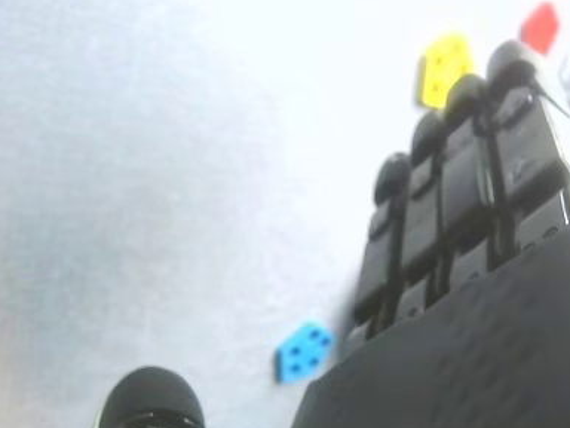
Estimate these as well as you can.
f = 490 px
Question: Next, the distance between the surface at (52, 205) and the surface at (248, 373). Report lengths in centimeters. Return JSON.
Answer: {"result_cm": 17.7}

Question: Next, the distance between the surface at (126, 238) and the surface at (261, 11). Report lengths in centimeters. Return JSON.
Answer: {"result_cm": 13.0}

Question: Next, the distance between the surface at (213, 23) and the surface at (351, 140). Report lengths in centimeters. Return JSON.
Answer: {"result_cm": 11.3}

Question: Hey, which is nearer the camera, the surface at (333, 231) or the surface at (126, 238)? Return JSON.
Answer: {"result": "surface at (126, 238)"}

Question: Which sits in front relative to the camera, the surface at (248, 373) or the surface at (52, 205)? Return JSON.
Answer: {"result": "surface at (52, 205)"}

